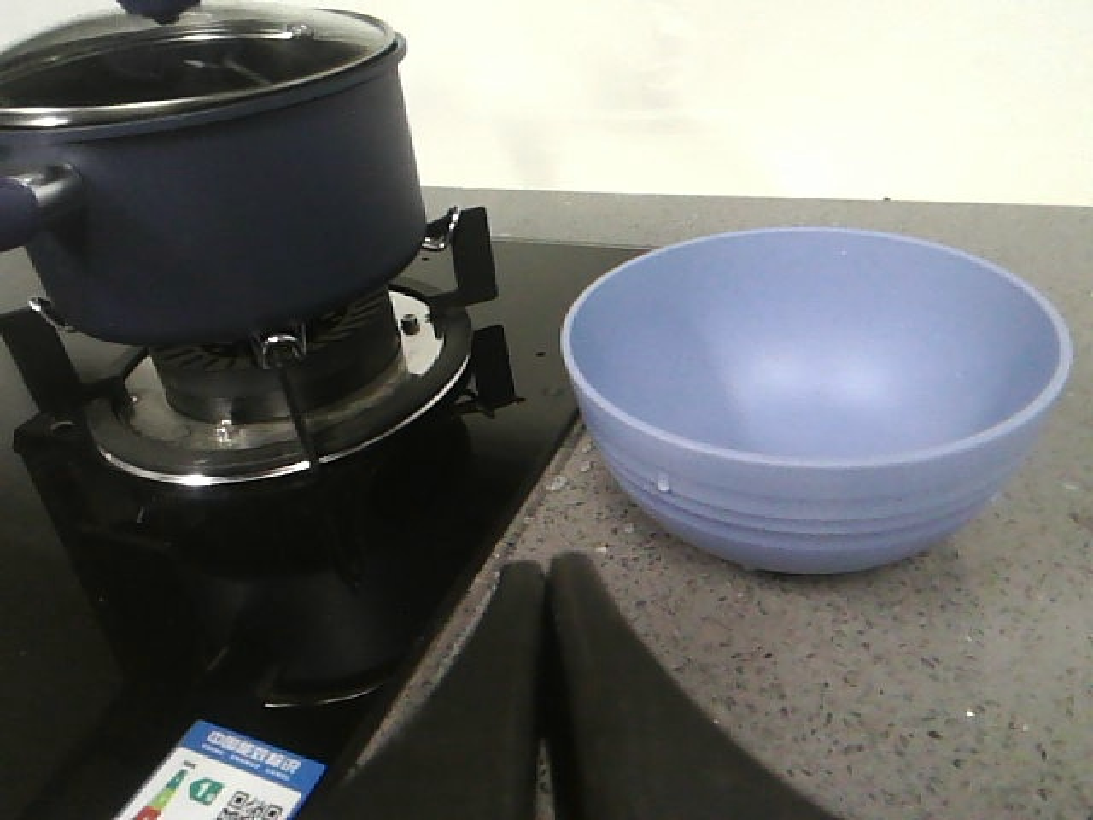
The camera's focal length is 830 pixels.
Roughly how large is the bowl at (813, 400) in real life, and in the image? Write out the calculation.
Physical size ≈ 12.1 cm
Edge pixels: (578, 399), (1054, 399)
Size in the image = 1054 − 578 = 476 px
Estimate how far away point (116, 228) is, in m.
0.281
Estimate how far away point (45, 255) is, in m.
0.299
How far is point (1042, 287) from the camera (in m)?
0.405
